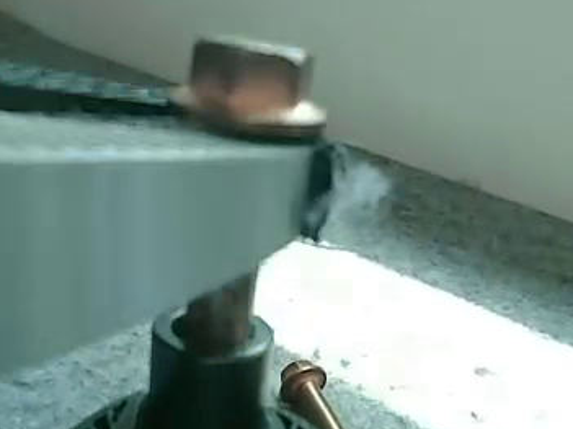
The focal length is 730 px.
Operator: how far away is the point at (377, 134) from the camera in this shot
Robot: 53.0 cm
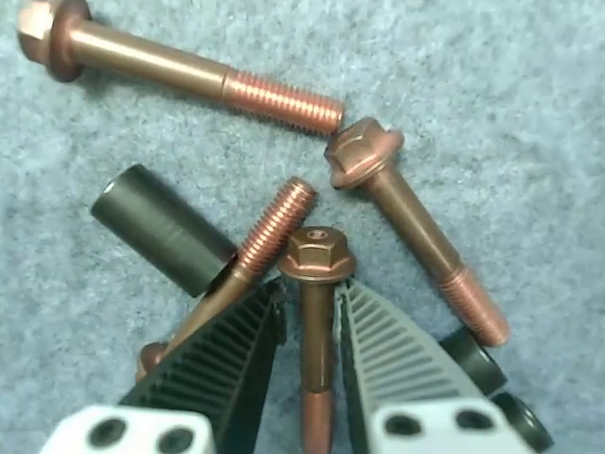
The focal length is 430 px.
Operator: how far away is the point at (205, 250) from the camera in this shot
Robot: 10.7 cm
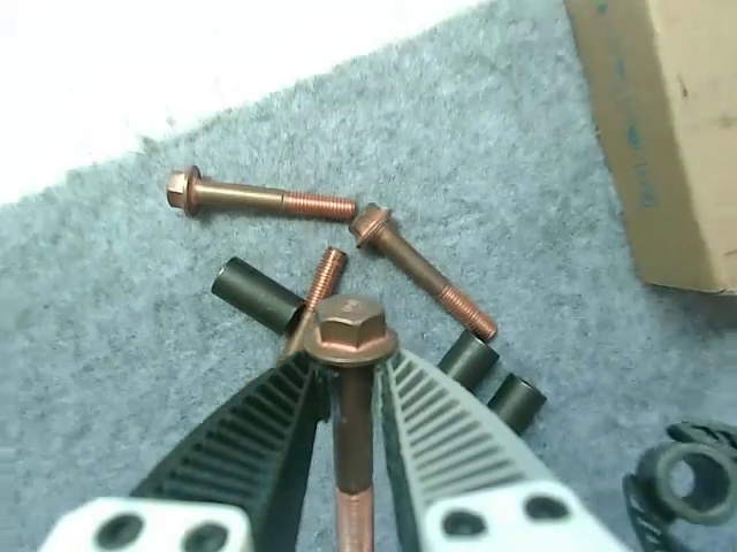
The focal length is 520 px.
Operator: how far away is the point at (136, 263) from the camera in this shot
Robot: 22.4 cm
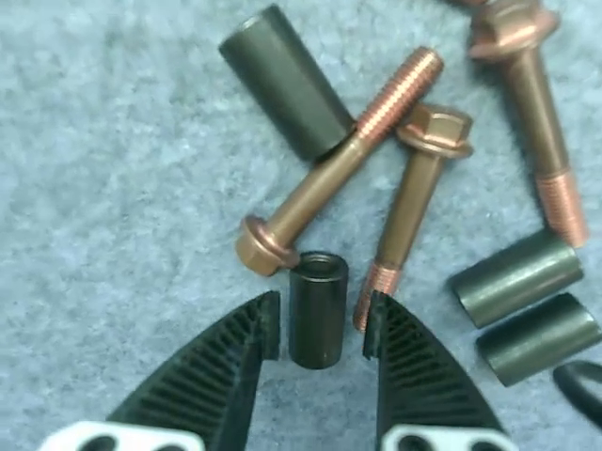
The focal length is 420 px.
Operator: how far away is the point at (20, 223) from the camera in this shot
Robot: 12.9 cm
